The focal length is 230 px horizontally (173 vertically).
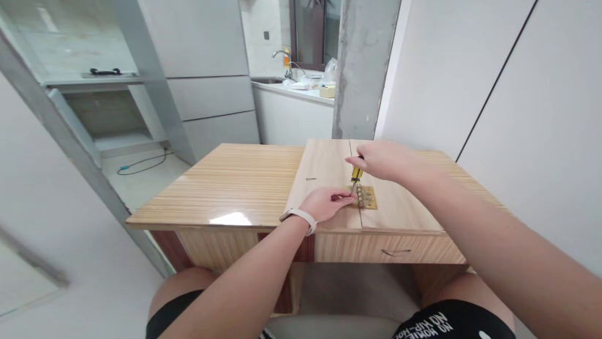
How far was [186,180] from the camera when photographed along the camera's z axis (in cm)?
70.9

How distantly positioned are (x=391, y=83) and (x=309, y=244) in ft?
2.686

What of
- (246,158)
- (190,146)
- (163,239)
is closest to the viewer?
(163,239)

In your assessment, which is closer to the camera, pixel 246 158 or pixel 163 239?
pixel 163 239

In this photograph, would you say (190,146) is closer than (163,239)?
No

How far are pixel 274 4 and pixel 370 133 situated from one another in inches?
77.15

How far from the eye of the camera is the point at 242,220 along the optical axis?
54.4 centimetres

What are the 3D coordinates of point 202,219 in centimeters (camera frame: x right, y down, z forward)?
(-20.8, 13.9, 55.1)

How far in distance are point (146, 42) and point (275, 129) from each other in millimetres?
1048

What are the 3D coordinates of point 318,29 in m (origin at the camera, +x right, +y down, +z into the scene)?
(0.140, -1.556, 1.768)

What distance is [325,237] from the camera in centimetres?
53.3

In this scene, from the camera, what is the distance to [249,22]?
7.560ft

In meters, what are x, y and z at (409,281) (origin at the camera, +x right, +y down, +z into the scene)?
(0.508, 0.685, 1.076)

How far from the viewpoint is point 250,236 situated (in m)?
0.575

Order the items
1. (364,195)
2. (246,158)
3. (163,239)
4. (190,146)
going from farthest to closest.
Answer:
1. (190,146)
2. (246,158)
3. (163,239)
4. (364,195)

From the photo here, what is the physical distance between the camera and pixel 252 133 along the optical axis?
1999mm

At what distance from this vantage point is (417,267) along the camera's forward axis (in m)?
1.063

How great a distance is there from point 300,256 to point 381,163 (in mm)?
412

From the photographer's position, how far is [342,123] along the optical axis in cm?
111.6

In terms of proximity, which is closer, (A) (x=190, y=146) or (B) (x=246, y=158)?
(B) (x=246, y=158)

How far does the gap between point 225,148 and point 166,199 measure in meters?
0.326

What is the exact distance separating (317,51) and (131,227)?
2.097 metres

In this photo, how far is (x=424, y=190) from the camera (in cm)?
29.0
